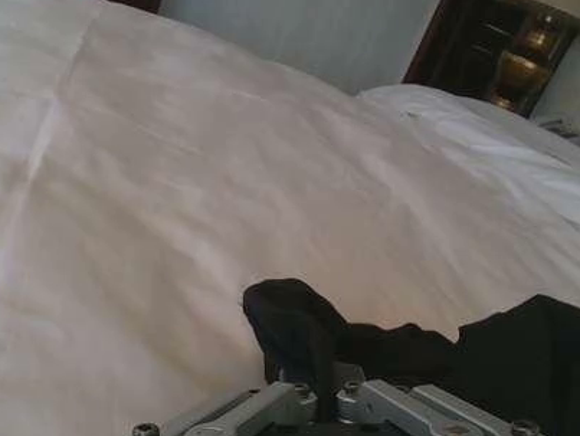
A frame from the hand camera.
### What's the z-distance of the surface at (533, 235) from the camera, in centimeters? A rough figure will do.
Approximately 74 centimeters.

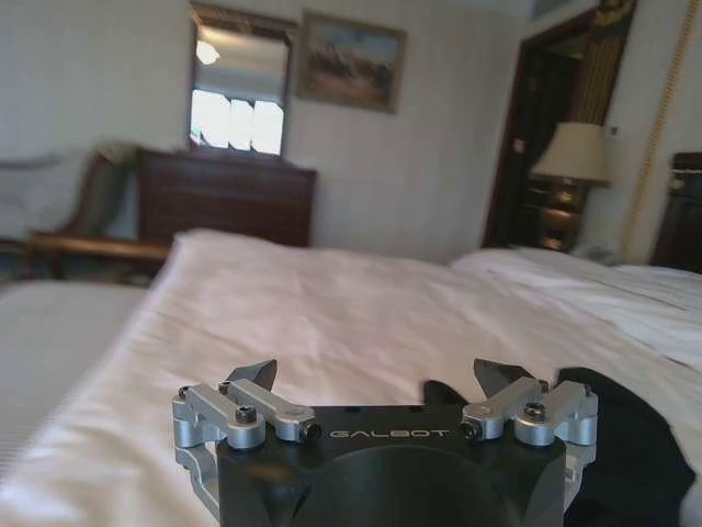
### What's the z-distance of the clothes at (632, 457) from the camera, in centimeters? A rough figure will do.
Approximately 42 centimeters.

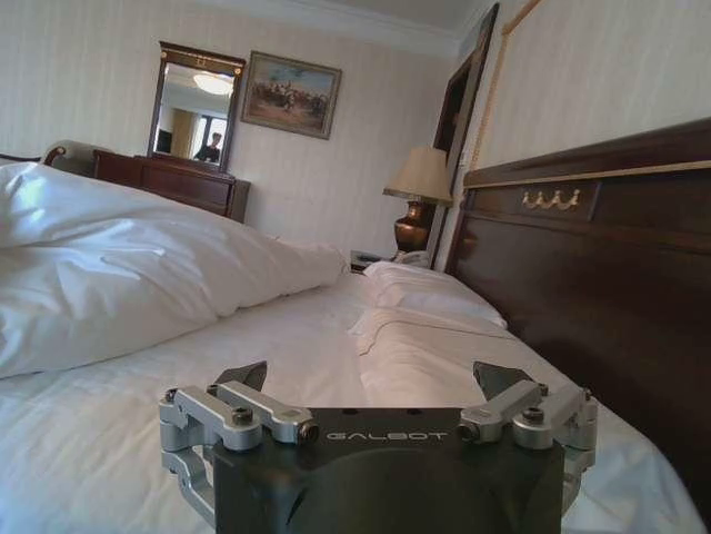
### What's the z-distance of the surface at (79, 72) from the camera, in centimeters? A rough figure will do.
Approximately 382 centimeters.

